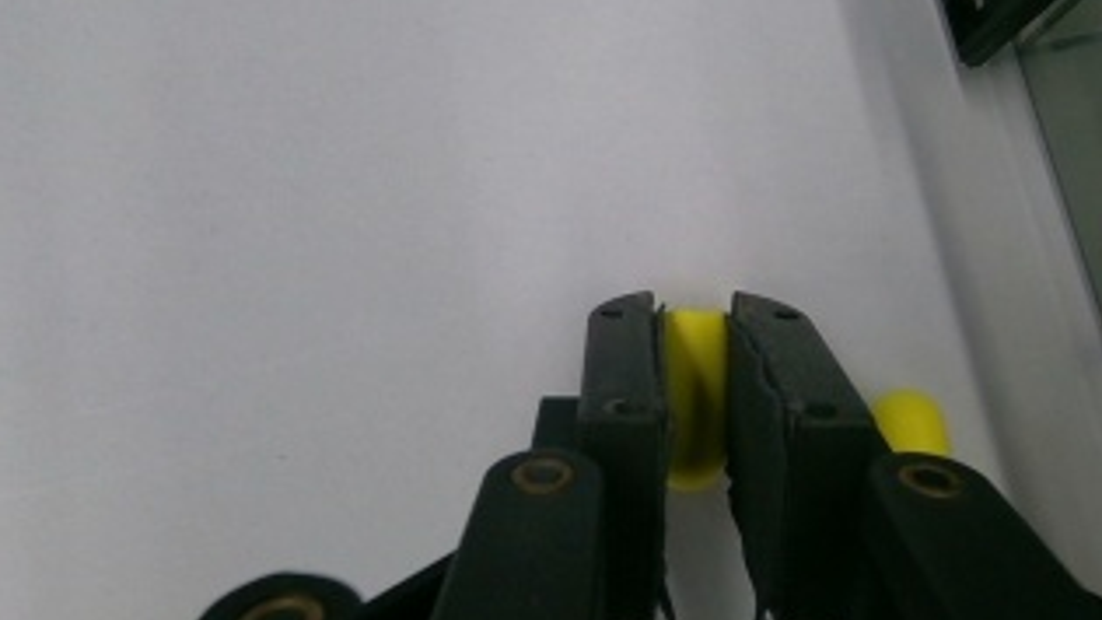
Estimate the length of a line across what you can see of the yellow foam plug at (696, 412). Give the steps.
Physical size: about 2.1 cm
Endpoints: (696, 310), (696, 488)
Size in pixels = 488 - 310 = 178 px
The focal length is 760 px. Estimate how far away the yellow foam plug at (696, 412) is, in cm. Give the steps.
Distance from the camera = focal length * physical size / size in pixels = 760 * 2.1 / 178 = 9.0 cm
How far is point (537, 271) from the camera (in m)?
0.117
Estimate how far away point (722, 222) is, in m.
0.117
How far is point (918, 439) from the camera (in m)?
0.102
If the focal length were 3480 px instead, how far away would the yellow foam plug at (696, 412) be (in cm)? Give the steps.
Distance from the camera = focal length * physical size / size in pixels = 3480 * 2.1 / 178 = 41.1 cm
